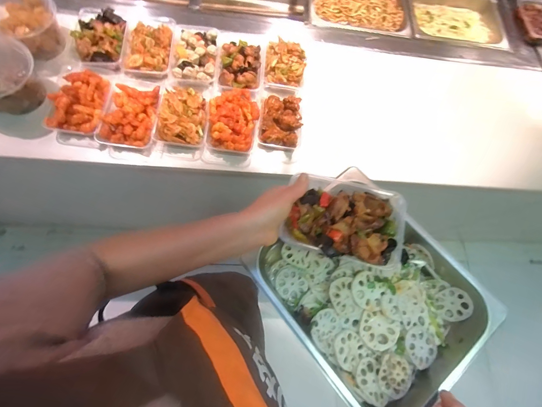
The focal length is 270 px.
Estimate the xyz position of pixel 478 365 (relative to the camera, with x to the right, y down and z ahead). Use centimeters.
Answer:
(115.0, 89.6, 152.0)

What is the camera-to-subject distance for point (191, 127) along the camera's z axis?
604mm

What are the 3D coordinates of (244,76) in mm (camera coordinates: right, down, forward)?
(-64, -311, 663)

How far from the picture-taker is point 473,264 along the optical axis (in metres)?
1.627

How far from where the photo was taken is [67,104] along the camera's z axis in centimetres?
58.4

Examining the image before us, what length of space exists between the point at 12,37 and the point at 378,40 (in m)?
0.929

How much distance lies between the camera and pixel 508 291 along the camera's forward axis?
1689 mm

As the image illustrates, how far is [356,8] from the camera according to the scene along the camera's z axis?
885 millimetres

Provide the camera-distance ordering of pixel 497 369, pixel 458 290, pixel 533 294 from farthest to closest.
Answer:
1. pixel 533 294
2. pixel 497 369
3. pixel 458 290

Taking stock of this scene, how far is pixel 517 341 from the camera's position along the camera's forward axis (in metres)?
1.572

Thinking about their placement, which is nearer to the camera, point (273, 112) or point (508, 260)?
point (273, 112)

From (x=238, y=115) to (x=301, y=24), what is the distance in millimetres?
440

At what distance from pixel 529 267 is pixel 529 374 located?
59.9cm

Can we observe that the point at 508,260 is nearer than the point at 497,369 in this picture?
No

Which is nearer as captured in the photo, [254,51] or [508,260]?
[254,51]

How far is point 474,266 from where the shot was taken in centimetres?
162.7

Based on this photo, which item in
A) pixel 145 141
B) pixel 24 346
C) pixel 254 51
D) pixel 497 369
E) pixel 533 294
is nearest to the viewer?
pixel 24 346

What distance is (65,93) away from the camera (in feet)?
1.911

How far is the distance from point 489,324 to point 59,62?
1.043m

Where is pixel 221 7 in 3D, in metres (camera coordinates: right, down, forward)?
(-0.195, -0.776, 1.071)

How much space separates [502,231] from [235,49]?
1.845m

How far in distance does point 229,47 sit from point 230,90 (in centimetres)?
15.6

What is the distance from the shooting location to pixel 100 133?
1.908 feet
